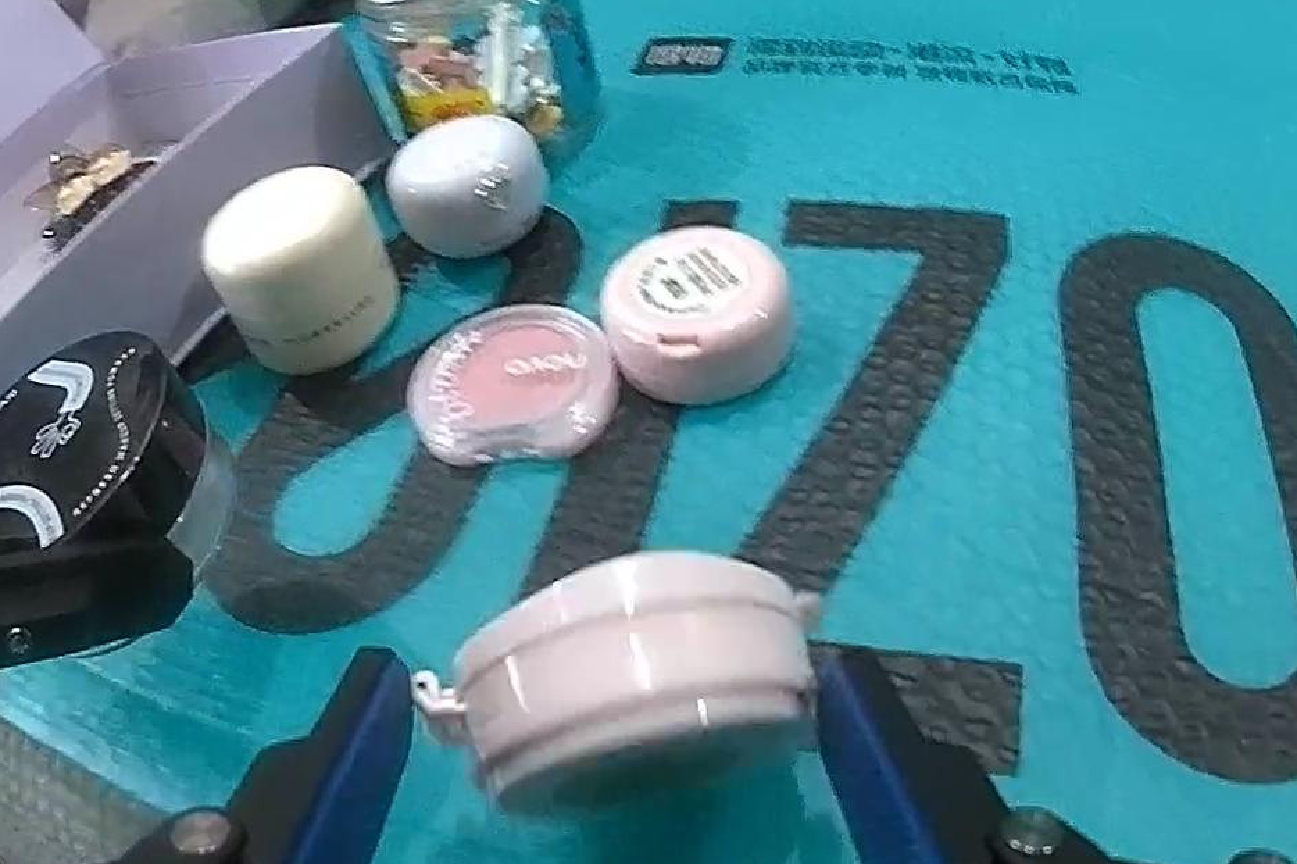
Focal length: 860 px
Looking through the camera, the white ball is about twenty-four centimetres away.
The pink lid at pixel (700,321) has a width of five centimetres.
